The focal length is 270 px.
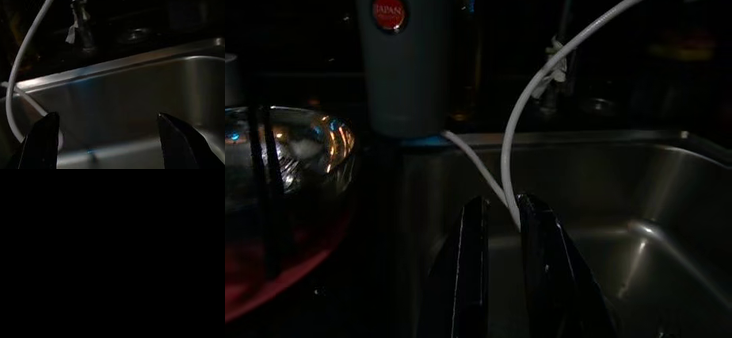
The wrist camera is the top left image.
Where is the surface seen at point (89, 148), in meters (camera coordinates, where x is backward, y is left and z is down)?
(-0.585, 0.051, 0.141)

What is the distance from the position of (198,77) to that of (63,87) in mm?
263

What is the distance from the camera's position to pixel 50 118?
9.9 cm

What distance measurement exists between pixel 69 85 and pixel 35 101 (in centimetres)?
8.0

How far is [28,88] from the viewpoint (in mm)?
541

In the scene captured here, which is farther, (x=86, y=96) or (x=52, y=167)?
(x=86, y=96)

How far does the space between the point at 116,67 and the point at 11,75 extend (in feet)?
0.665

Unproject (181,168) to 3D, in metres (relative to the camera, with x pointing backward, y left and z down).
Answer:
(-0.090, -0.022, 0.027)

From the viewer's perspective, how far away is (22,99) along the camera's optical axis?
1.752 ft

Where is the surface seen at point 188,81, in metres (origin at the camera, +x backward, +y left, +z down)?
(-0.529, -0.144, -0.007)

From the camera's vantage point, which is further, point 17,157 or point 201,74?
point 201,74

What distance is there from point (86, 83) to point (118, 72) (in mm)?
66

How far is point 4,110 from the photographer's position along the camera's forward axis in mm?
537

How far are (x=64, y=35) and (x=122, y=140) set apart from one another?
0.273 metres

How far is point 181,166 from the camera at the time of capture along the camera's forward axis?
90 millimetres

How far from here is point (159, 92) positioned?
54.4 centimetres

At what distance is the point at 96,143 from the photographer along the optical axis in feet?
1.918

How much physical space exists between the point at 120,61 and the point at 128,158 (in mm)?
199

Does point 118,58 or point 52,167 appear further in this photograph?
point 118,58

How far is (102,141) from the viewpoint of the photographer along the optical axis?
0.583 m

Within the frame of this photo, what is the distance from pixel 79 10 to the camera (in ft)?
1.705
